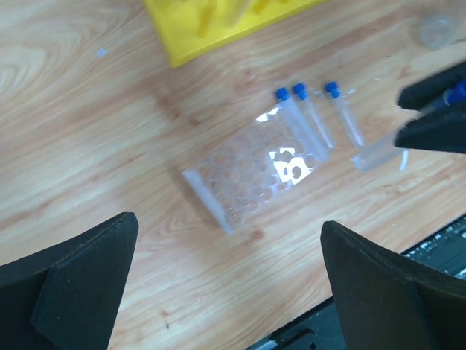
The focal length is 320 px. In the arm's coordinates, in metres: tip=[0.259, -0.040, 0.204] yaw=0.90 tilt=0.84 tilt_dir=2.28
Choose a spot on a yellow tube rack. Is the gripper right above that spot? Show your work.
Yellow tube rack: at (221, 22)
Spot straight below the gripper: (193, 188)
Gap right in the picture ≈ 0.024 m
Gap up in the picture ≈ 0.167 m
Picture right, in the arm's axes = (cos(yaw), sin(yaw)) = (cos(0.90), sin(0.90)) = (0.622, 0.783)
Picture up, in the arm's axes = (-sin(yaw), cos(yaw)) = (-0.783, 0.622)
Move = gap right × picture right + gap up × picture up = 0.024 × (0.622, 0.783) + 0.167 × (-0.783, 0.622) = (-0.116, 0.123) m
Goal = tip + move = (0.259, -0.040) + (-0.116, 0.123) = (0.143, 0.083) m
Length of the move = √((-0.116)² + 0.123²) = 0.169 m
Lined up (within 0.02 m)? 0.169 ≥ 0.02, so no
